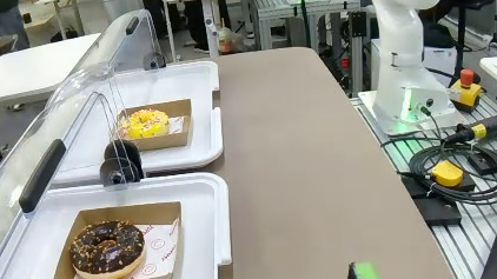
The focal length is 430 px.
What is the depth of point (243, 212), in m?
0.563
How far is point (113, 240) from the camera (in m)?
0.507
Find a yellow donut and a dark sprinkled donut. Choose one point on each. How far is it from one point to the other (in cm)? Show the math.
Yellow donut: at (147, 123), depth ≈ 75.5 cm
Dark sprinkled donut: at (105, 246), depth ≈ 49.7 cm
Difference across the image ≈ 17.0 cm
Depth difference = 75.5 − 49.7 = 25.8 cm
Distance = √(difference across the image² + depth difference²) = √(17.0² + 25.8²) = 30.9 cm
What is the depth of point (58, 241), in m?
0.560
